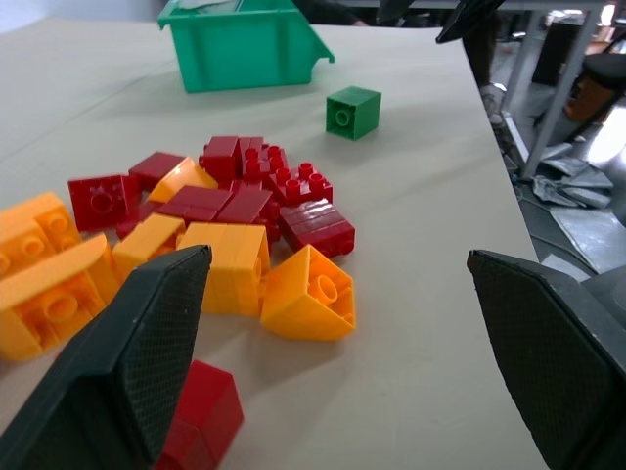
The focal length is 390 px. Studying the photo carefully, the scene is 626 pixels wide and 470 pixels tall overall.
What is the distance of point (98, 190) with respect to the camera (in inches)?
8.44

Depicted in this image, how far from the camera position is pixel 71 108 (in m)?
0.418

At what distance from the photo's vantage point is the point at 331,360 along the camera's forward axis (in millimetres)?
159

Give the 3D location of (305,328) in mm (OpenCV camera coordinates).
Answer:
(-3, 38, 161)

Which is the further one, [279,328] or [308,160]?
[308,160]

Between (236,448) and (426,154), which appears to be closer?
(236,448)

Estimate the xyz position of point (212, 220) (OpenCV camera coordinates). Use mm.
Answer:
(-50, -8, 193)

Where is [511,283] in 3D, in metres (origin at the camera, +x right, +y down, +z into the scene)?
(0.043, 0.010, 0.083)

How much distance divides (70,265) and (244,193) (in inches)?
3.52

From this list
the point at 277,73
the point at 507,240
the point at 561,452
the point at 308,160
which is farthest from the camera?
the point at 277,73

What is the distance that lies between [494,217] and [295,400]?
6.56 inches

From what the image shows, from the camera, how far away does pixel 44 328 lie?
6.29 inches

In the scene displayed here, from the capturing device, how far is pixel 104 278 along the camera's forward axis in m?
0.168

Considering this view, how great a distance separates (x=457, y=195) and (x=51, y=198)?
24.0 cm

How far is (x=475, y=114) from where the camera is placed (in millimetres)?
370

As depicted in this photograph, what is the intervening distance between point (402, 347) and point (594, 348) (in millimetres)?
106

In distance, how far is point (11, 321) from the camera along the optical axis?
0.482ft

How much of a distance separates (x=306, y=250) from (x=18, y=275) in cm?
11.9

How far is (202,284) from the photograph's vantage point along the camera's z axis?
9.7 centimetres

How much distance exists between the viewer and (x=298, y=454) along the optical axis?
0.130 m

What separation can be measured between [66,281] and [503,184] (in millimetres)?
266

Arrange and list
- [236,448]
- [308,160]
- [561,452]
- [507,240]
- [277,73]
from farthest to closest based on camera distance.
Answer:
[277,73] → [308,160] → [507,240] → [236,448] → [561,452]

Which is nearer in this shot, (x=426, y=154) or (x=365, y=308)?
(x=365, y=308)
